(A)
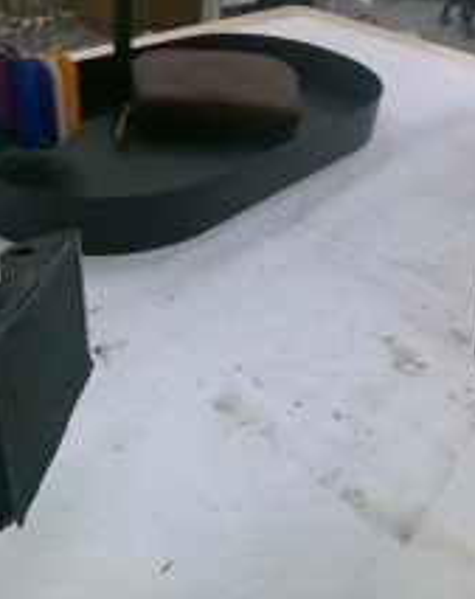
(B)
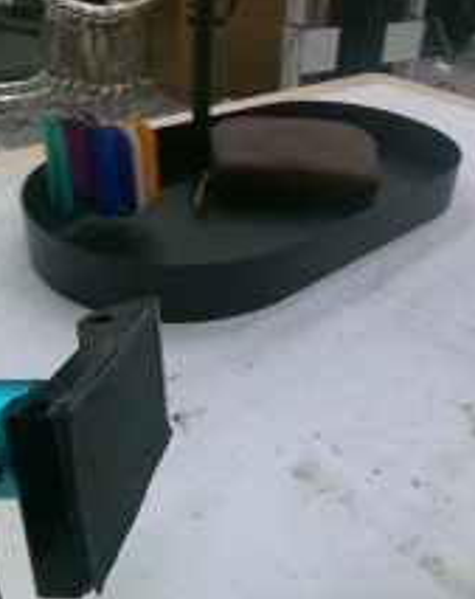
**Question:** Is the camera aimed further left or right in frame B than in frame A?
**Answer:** left

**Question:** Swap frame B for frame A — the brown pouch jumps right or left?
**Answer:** left

